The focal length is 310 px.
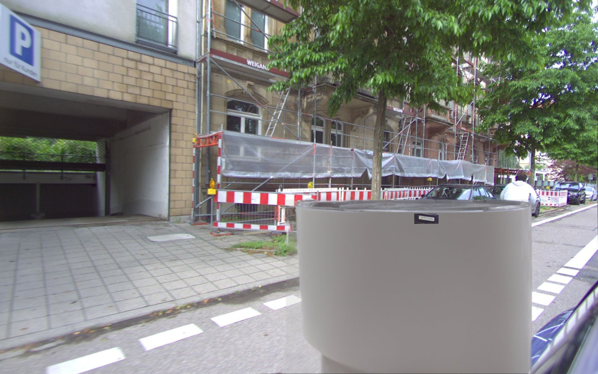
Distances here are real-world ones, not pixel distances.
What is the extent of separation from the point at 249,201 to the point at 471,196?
7203 mm

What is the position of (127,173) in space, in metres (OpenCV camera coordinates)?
(-6.63, -0.40, 12.27)

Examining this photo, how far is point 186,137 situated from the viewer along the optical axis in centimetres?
859

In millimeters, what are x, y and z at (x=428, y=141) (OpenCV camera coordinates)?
(7613, -2319, 17619)

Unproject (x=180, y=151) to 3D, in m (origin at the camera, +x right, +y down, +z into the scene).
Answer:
(-3.16, -0.86, 8.49)

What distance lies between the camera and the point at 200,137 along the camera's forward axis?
8.20 m

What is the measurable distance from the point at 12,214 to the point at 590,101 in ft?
120

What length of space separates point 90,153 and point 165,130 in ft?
51.7

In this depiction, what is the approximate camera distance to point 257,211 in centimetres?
1010

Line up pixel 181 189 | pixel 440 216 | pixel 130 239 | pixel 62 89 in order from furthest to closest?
pixel 440 216
pixel 181 189
pixel 62 89
pixel 130 239

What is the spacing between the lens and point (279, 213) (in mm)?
10553

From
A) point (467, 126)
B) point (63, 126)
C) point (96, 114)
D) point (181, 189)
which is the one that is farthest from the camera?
point (467, 126)

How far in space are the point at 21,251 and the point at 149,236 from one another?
2.12m

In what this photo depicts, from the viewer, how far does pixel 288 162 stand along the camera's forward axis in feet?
28.4

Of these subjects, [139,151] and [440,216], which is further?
[139,151]

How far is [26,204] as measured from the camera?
842 inches

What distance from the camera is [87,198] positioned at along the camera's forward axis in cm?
2051

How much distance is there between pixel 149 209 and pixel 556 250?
1111cm

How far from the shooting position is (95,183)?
18.3m

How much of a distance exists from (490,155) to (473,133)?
7241mm

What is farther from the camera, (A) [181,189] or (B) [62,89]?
(A) [181,189]

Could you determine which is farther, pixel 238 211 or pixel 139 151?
pixel 139 151

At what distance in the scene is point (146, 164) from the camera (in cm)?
1020
